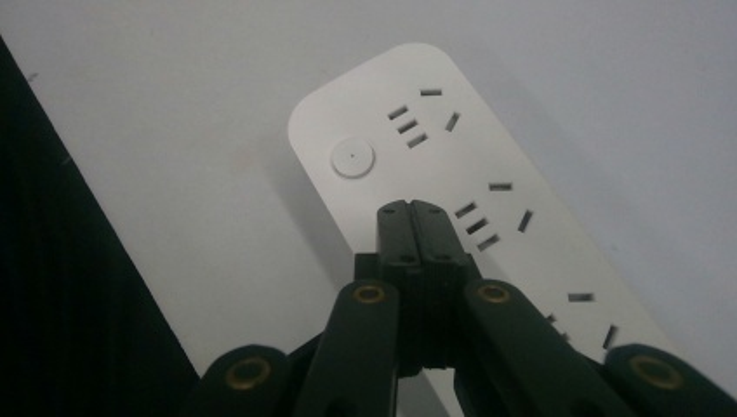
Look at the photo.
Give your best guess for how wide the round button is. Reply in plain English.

Maybe 1.4 cm.

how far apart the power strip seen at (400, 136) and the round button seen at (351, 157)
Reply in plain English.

It's about 1.9 cm.

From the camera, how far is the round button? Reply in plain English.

I'd estimate 13.0 cm.

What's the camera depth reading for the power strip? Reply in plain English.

Estimated at 13.2 cm.

